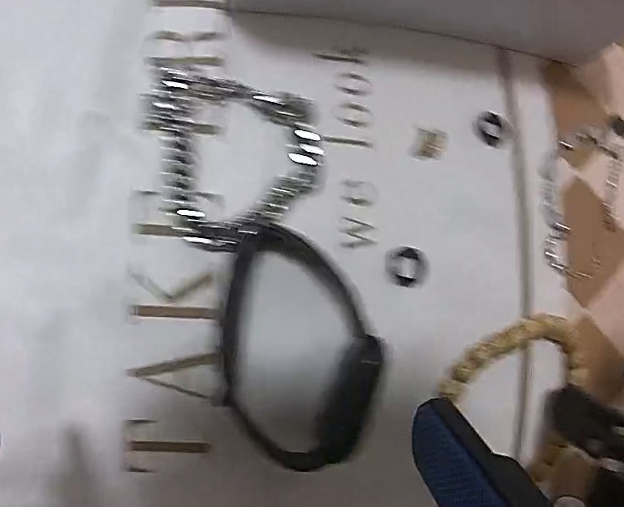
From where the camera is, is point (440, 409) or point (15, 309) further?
point (15, 309)

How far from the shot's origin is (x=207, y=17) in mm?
173

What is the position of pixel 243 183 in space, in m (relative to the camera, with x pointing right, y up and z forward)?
(-0.023, 0.023, 0.168)

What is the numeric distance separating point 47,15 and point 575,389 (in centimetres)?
24.6

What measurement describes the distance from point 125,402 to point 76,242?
5.5 centimetres

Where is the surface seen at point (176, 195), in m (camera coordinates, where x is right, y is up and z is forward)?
(-0.044, 0.019, 0.162)

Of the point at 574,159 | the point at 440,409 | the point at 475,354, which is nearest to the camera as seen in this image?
the point at 440,409

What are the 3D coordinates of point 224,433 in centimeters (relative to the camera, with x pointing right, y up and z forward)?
(-2.7, -5.9, 15.7)

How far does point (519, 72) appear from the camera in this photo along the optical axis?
0.673 feet

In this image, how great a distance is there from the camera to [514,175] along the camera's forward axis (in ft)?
0.64

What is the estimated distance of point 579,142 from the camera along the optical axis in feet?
0.69

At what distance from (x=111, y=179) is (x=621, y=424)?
0.627 ft

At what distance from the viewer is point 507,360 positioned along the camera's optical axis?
0.607ft

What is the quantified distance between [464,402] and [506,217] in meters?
0.07

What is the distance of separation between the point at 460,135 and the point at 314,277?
83mm

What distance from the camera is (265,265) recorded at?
166mm

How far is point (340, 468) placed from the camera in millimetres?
165

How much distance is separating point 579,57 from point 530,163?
2.58 inches

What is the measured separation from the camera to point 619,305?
204 mm

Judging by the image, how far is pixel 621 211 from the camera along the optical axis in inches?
8.30

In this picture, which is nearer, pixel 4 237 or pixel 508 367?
pixel 4 237

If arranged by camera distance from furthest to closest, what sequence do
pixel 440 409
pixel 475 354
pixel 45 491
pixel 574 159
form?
pixel 574 159 > pixel 475 354 > pixel 45 491 > pixel 440 409

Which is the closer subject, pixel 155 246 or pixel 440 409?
pixel 440 409
